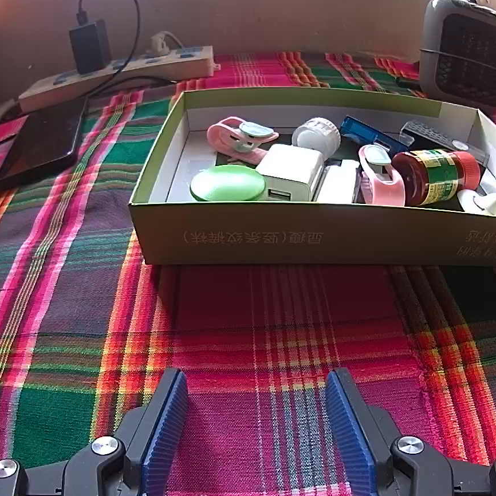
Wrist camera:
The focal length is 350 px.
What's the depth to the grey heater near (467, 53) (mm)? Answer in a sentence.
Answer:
The estimated depth of the grey heater near (467, 53) from the camera is 264 mm.
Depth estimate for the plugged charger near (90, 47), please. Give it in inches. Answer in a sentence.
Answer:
From the viewpoint of this photo, the plugged charger near (90, 47) is 12.6 in away.
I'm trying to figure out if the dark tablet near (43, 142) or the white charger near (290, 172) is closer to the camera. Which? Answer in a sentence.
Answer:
Checking the dark tablet near (43, 142) against the white charger near (290, 172), the one with less depth is the white charger.
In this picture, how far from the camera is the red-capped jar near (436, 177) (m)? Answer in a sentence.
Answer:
The red-capped jar near (436, 177) has a depth from the camera of 0.167 m.
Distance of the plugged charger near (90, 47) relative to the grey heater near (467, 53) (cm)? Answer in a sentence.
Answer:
The grey heater near (467, 53) and the plugged charger near (90, 47) are 43.3 cm apart.
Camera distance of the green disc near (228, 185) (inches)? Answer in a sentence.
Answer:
From the lens, the green disc near (228, 185) is about 5.7 in away.
